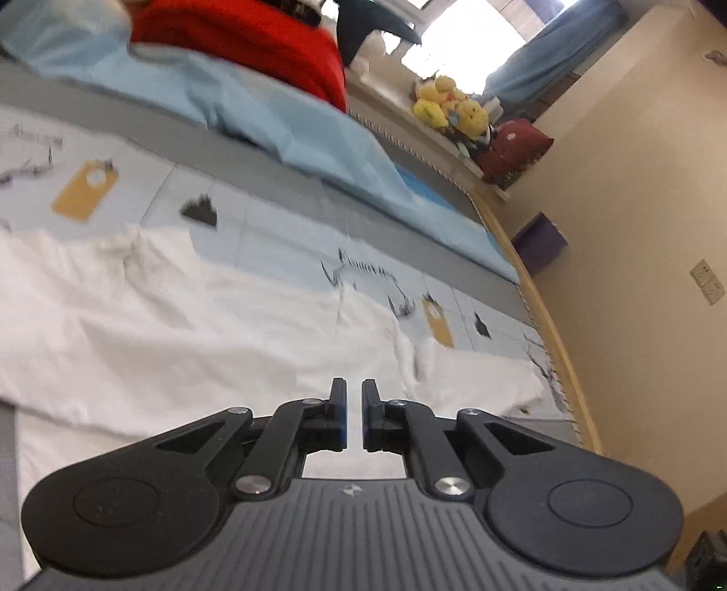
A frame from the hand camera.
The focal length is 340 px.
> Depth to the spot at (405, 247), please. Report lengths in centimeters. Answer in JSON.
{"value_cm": 71}
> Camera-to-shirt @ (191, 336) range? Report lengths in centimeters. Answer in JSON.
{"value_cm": 31}
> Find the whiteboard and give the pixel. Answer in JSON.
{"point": null}
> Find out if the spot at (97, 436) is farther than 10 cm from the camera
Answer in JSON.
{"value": true}
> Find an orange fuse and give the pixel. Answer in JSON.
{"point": null}
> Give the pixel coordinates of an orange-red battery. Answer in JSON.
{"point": null}
